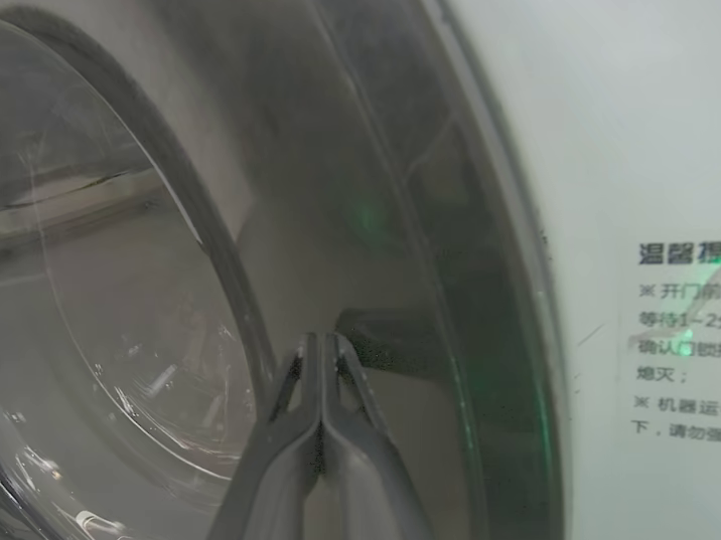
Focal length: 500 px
Input: Depth of the spot at pixel x=654, y=39 from the viewer, in cm? Say it as you would aloud.
Output: eight centimetres
Input: Depth of the spot at pixel x=638, y=25 from the viewer, in cm? Say it as you would aloud.
Output: eight centimetres
Input: Depth of the spot at pixel x=681, y=119 from the viewer, in cm? Say it as you would aloud.
Output: eight centimetres
Input: Depth of the spot at pixel x=631, y=423 from the viewer, in cm? Say it as you would aloud.
Output: nine centimetres
Input: Depth of the spot at pixel x=715, y=7 from the viewer, in cm? Say it as you would aloud.
Output: seven centimetres
Input: Depth of the spot at pixel x=624, y=448 from the viewer, in cm? Say it as you would aloud.
Output: nine centimetres
Input: Checking: how far is the spot at pixel x=712, y=116 from my camera right now, in cm? Say it as you would aloud.
Output: eight centimetres
